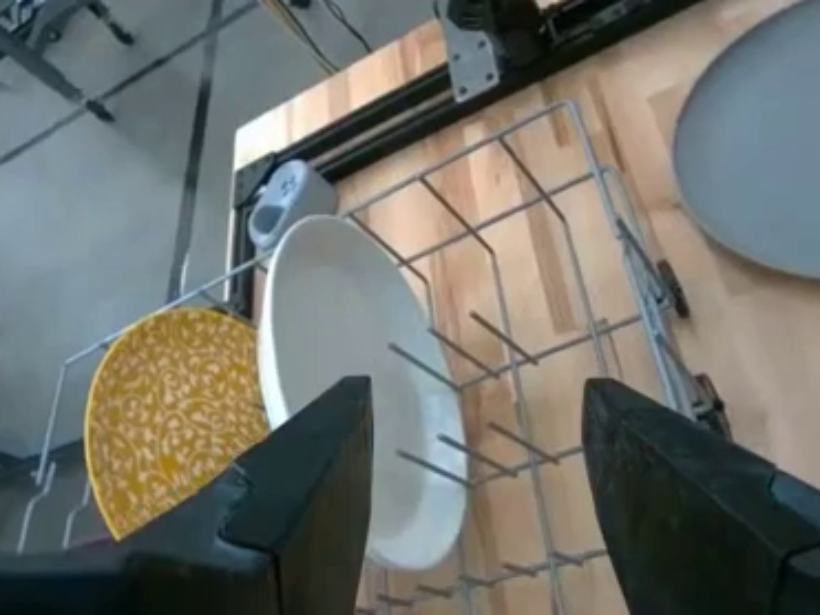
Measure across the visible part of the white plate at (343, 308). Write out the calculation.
Physical span ≈ 21.4 cm
Opposite edges: (301, 223), (416, 569)
Span in the image = √((416 - 301)² + (569 - 223)²) = 365 px
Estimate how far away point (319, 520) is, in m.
0.068
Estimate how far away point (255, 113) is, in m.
2.585
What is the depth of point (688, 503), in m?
0.073
